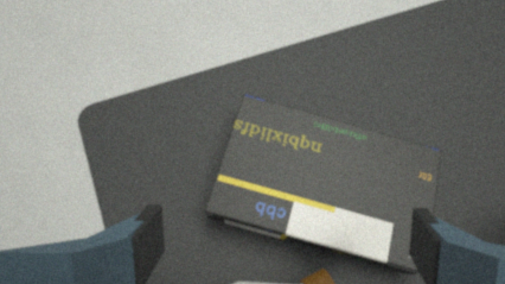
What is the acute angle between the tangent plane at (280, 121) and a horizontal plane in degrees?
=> 0 deg
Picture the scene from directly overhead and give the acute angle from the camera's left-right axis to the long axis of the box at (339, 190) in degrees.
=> 16 deg
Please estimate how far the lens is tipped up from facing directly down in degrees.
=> 18 deg
